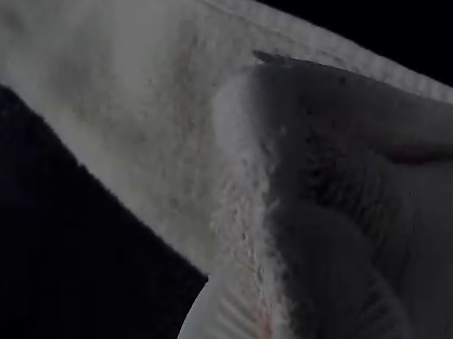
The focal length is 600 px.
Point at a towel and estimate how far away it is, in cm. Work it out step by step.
Pixel: (145, 62)
Edges: (195, 265), (306, 23)
Span in the image = sqrt((306 - 195)**2 + (265 - 23)**2) = 266 px
Real span ~ 10.6 cm
Depth = focal length * real span / span in the image = 600 * 10.6 / 266 = 23.9 cm
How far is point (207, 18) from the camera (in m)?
0.249
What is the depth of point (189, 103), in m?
0.244
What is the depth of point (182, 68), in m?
0.248
